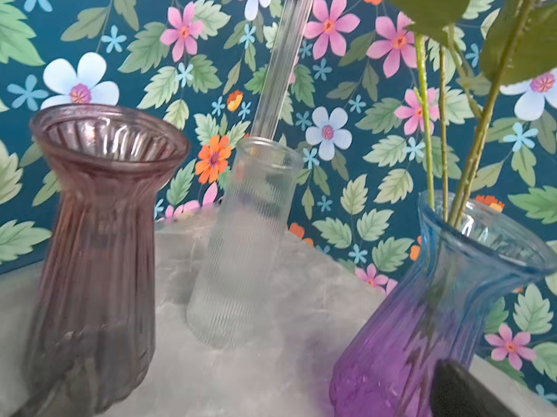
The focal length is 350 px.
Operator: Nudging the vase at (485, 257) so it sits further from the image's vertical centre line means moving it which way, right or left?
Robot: right
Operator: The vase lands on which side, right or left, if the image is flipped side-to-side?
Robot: left
